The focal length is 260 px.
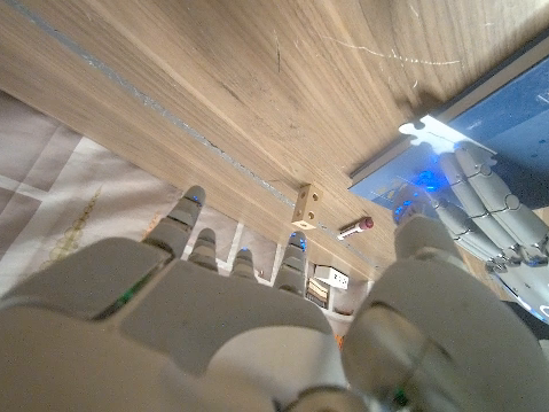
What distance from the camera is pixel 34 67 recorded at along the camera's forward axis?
13.36 inches

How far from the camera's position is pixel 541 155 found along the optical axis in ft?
0.65

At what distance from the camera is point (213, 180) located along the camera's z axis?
50.3 cm

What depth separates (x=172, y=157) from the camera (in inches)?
18.36

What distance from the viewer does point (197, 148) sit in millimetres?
406

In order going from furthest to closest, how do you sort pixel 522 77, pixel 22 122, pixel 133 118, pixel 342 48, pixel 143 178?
pixel 143 178
pixel 22 122
pixel 133 118
pixel 342 48
pixel 522 77

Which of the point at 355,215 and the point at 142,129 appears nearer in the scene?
the point at 142,129

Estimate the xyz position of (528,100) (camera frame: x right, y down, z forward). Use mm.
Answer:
(167, -64, 163)

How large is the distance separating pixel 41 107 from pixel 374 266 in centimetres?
80.4

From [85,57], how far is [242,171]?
22.7 cm

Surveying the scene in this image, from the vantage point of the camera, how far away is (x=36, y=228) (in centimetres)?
43.9

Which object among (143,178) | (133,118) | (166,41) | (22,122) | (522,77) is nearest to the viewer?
(522,77)

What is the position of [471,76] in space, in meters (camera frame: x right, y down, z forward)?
(0.144, -0.087, 0.184)

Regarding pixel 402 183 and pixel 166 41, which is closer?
pixel 166 41

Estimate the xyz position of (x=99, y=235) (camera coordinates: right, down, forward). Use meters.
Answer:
(-0.326, 0.052, 0.490)

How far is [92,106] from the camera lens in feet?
1.26

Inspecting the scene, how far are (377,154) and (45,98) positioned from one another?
48.4 cm

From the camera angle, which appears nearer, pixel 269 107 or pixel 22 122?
pixel 269 107

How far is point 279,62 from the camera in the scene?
0.22 meters

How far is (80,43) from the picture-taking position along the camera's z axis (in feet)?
0.91

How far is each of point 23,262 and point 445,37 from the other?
59.8 centimetres

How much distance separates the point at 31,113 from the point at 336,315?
0.99 meters

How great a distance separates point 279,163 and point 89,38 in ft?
0.78
